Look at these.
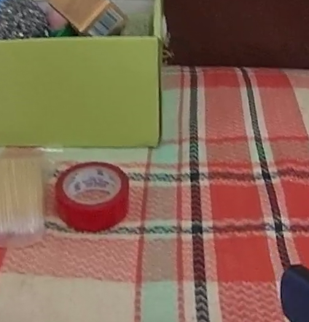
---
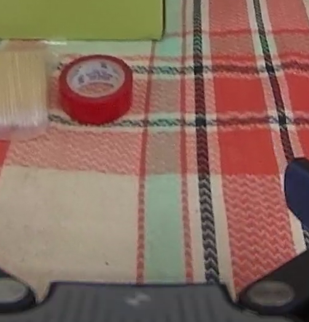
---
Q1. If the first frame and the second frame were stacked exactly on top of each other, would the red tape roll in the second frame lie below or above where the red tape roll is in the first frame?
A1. above

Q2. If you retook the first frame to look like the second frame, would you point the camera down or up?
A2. down

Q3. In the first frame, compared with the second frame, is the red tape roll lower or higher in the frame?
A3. lower

